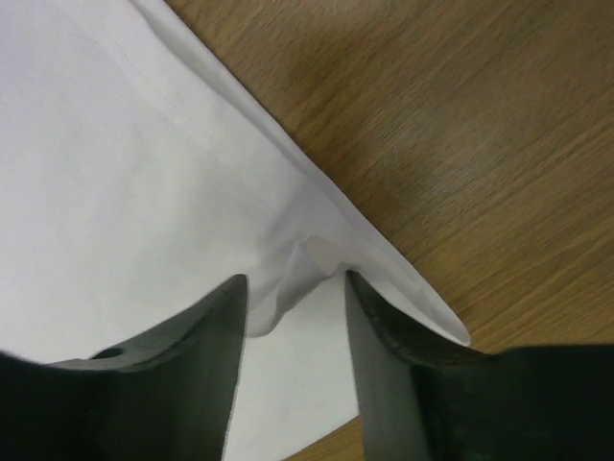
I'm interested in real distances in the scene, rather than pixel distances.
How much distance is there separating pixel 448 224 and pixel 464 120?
42mm

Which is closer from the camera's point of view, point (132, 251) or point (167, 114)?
point (167, 114)

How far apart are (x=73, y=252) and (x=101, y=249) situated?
0.046 feet

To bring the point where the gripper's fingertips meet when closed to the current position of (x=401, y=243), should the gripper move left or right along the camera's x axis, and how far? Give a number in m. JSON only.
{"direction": "right", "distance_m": 0.044}

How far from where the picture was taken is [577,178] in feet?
0.476

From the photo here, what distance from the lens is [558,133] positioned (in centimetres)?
13.8

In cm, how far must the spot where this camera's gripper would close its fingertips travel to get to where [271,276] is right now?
2.5

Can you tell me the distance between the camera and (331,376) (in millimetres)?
194

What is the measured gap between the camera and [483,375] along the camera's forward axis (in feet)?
0.131

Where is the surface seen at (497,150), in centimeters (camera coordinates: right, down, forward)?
(7.1, -3.1, 14.2)

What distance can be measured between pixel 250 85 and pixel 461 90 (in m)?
0.076

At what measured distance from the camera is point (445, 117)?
0.454 ft

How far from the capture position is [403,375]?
0.198 ft

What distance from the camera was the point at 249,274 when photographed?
0.563ft

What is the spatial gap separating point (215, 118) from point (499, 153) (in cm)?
10.8

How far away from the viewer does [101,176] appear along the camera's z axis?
156 mm

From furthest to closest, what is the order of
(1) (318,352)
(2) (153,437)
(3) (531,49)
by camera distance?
(1) (318,352), (3) (531,49), (2) (153,437)

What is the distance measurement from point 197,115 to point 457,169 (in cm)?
10.1

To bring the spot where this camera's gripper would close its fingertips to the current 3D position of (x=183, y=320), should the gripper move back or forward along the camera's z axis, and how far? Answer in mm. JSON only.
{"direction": "back", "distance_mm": 53}

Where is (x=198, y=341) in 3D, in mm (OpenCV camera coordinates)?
(-25, 24, 85)

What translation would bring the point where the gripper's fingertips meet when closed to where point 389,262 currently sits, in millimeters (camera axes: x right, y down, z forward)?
(40, -6, 15)

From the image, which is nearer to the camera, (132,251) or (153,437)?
(153,437)

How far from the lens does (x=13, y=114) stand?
0.481 feet

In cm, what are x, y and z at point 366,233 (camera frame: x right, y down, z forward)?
(2.4, 0.0, 15.9)

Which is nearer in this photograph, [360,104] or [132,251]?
[360,104]

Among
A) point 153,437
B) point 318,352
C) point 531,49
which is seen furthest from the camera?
point 318,352
